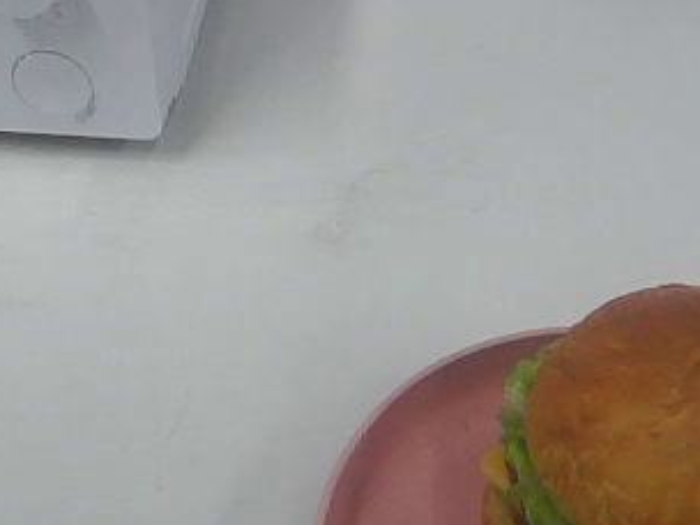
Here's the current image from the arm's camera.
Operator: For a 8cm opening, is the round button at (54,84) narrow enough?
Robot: Yes
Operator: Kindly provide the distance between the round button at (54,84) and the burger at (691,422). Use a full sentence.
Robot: The distance separating the round button at (54,84) and the burger at (691,422) is roughly 32.3cm.
